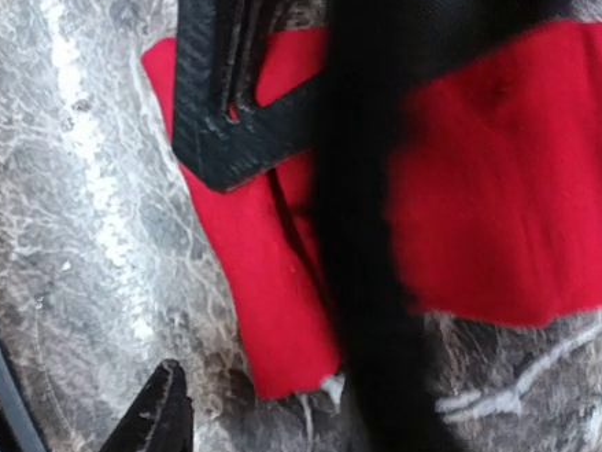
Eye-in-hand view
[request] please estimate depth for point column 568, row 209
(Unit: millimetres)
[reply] 111 millimetres.
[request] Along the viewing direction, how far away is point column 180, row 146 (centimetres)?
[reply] 9.6 centimetres.
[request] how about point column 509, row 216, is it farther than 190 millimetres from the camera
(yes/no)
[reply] No.
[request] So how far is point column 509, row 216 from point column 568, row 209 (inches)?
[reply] 0.8 inches.
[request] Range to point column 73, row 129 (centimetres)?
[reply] 10.7 centimetres.
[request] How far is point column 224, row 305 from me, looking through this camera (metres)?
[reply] 0.115 metres.
